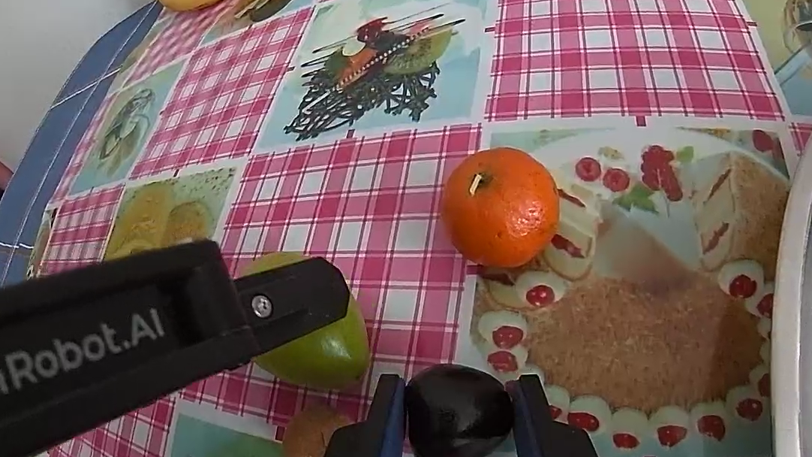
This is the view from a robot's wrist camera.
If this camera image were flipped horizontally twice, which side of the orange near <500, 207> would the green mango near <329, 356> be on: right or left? left
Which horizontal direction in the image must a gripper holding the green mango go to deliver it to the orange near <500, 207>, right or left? right
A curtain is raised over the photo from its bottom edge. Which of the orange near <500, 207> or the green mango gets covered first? the green mango
